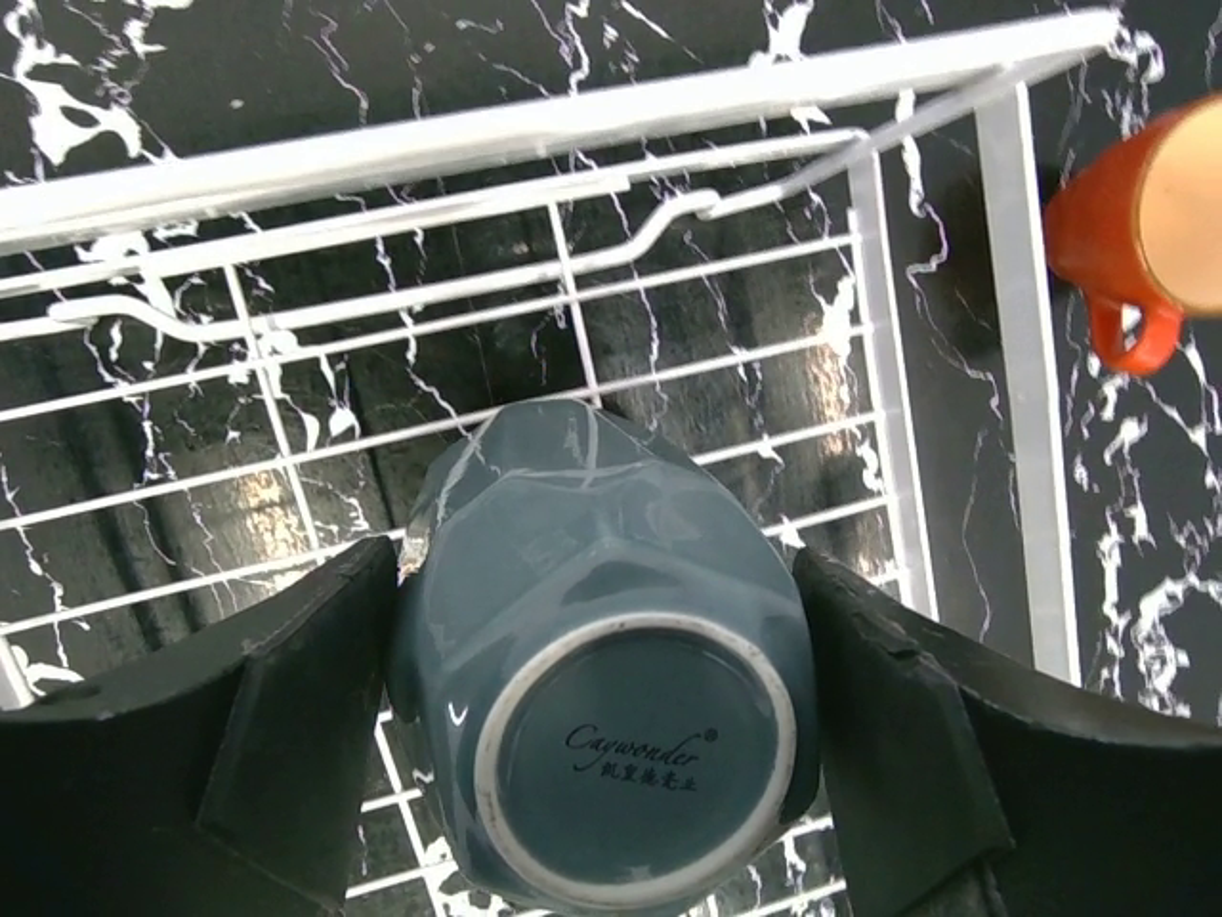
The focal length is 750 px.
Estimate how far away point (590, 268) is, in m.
0.231
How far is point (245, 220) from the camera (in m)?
0.225
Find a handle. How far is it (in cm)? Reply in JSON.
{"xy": [1156, 342], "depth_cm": 23.4}
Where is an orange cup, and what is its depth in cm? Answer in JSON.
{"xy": [1135, 224], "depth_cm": 22.1}
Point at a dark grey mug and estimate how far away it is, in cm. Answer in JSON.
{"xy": [604, 669], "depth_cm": 10.3}
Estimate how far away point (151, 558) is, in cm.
23.7
